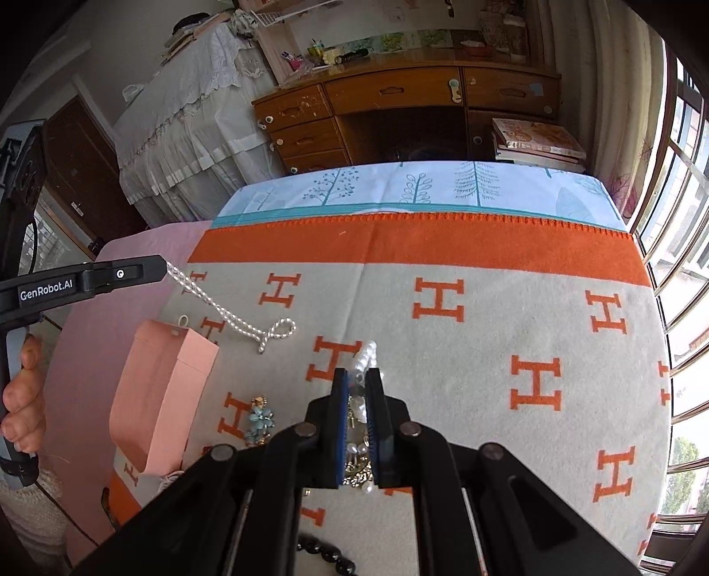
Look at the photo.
When you look at this photo, can you tell me which of the two, pixel <324, 386> or pixel <395, 221>, is positioned farther away from the camera that took it?
pixel <395, 221>
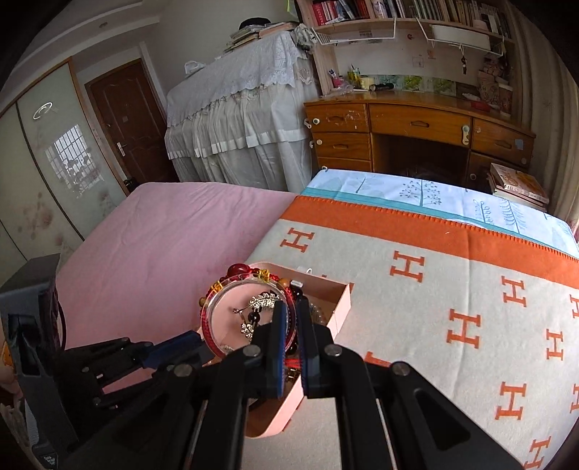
When you look at this photo, can you tell me which of the two, pixel <376, 350> or pixel <155, 342>, is positioned farther away from the camera that took it?
pixel <155, 342>
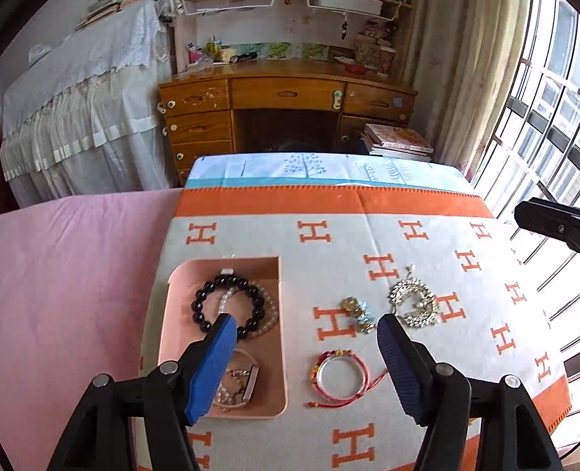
When you look at this photo, can you tell me which of the two, pixel <164, 387> or pixel <171, 159>, is positioned farther away from the camera that took it?
pixel <171, 159>
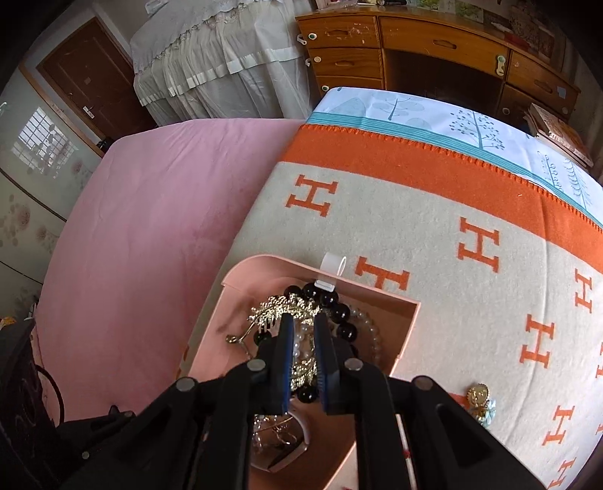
When you look at this photo, can you tell me which of the two, pixel <348, 392> or pixel <346, 274>, is positioned farther away from the camera that took it?
pixel <346, 274>
